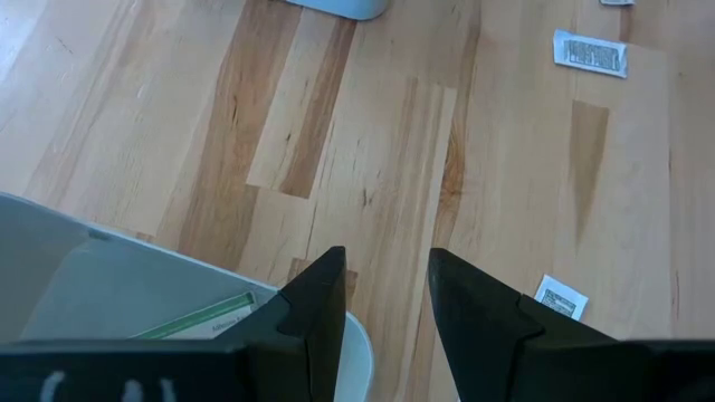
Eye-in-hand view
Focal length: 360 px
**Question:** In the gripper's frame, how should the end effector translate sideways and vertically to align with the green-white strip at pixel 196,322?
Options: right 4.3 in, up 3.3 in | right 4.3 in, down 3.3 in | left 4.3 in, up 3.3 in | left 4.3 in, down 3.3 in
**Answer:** left 4.3 in, down 3.3 in

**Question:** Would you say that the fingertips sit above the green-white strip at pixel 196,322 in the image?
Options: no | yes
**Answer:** yes

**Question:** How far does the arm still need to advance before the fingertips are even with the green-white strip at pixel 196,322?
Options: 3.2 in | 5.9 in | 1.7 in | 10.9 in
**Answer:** 3.2 in

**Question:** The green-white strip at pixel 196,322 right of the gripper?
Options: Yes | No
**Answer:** No

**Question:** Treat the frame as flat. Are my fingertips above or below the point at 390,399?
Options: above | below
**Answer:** above

